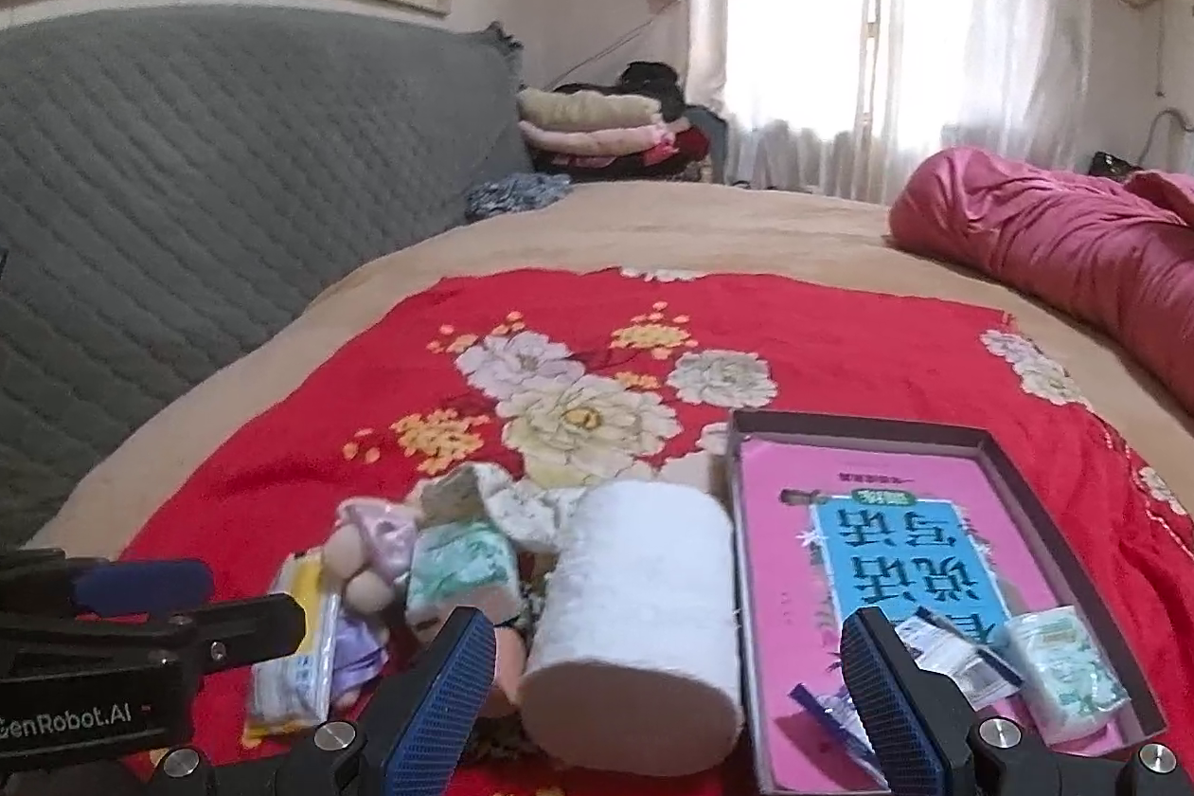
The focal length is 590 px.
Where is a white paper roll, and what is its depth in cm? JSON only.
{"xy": [632, 678], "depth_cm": 20.6}
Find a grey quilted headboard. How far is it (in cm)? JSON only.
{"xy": [332, 151], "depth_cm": 85.0}
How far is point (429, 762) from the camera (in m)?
0.081
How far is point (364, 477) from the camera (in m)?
0.417
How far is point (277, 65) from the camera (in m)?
0.657
